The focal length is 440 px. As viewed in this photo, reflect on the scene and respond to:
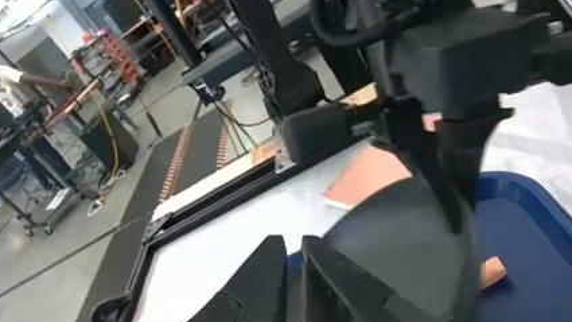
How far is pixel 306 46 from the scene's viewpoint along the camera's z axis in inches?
43.17

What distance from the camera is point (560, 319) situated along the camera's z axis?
0.346m

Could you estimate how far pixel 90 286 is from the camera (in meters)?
2.978

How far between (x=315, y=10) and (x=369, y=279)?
0.222 meters

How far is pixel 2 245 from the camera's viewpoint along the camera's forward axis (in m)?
5.074

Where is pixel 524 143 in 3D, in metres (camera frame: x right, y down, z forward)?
(0.273, -0.020, 0.524)

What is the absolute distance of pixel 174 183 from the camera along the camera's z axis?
3.600m

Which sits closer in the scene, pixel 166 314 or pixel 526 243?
pixel 526 243

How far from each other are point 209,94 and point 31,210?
15.655 ft

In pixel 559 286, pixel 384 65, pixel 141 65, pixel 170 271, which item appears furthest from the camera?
pixel 141 65

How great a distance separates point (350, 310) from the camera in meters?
0.067

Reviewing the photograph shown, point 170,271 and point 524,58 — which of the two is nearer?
point 524,58

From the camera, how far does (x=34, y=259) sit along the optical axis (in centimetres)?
413.8

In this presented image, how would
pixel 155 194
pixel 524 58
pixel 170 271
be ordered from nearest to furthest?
1. pixel 524 58
2. pixel 170 271
3. pixel 155 194

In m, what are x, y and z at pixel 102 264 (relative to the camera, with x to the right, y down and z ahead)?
(-1.378, 0.778, 3.144)

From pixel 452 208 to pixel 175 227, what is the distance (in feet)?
2.063

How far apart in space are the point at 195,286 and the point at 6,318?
367.2cm

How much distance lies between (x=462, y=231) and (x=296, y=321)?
26.1cm

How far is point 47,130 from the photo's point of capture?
4.888m

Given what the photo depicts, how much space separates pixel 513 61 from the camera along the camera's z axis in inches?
8.28

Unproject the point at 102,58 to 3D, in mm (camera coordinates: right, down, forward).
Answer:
(-2351, -1310, 5456)

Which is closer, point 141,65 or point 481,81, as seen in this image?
point 481,81

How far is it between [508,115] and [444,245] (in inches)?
3.50
